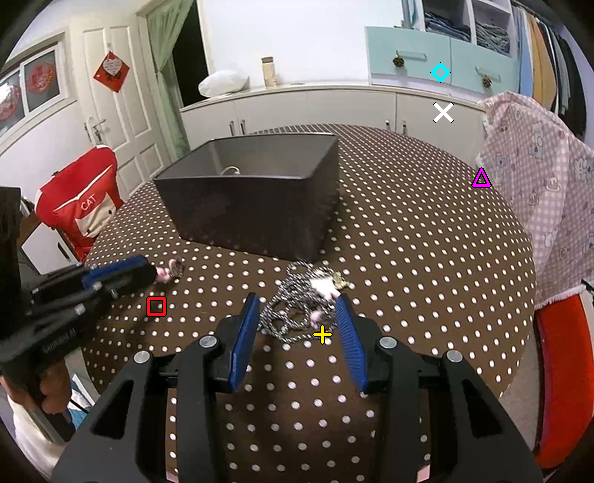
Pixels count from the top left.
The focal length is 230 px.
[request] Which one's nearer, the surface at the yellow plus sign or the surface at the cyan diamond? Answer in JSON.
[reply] {"result": "surface at the yellow plus sign"}
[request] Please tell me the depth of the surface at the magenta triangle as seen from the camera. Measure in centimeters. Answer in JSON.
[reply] {"result_cm": 23.8}
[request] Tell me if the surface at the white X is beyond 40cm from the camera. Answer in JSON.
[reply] {"result": true}
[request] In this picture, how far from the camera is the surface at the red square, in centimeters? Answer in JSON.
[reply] {"result_cm": 14.7}
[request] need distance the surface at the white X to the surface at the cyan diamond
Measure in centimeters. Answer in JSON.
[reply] {"result_cm": 20.4}
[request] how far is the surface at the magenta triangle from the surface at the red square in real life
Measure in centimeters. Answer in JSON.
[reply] {"result_cm": 40.7}
